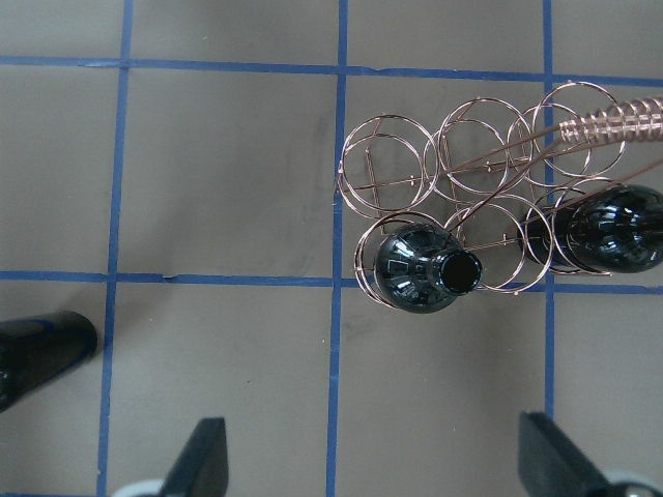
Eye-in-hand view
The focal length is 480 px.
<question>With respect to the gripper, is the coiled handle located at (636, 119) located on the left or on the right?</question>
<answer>Right</answer>
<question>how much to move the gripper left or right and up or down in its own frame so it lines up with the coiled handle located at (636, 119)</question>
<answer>12.5 cm to the right, 11.2 cm up</answer>
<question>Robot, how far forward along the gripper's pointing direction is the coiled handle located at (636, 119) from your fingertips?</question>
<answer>6.5 cm</answer>
